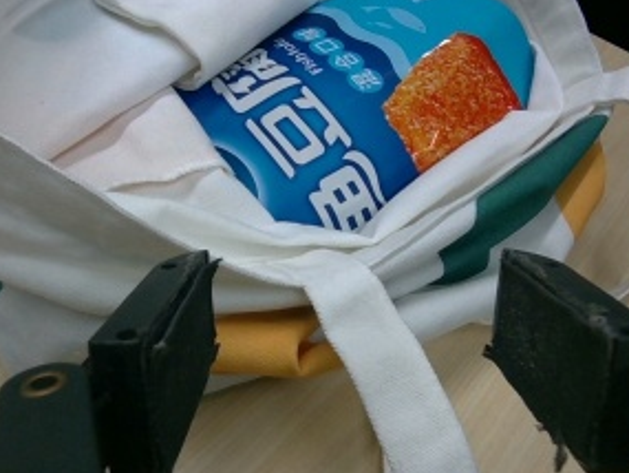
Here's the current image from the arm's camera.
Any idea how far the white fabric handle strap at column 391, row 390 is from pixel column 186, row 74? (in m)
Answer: It comes to 0.167 m.
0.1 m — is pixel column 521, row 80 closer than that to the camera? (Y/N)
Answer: N.
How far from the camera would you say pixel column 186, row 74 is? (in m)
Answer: I'd estimate 0.220 m.
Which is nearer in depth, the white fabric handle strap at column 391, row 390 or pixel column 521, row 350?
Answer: Pixel column 521, row 350, by the look of it.
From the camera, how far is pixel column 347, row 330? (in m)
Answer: It's roughly 0.141 m from the lens.
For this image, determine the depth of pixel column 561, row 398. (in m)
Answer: Close to 0.079 m.
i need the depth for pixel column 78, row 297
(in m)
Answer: 0.143 m from the camera.
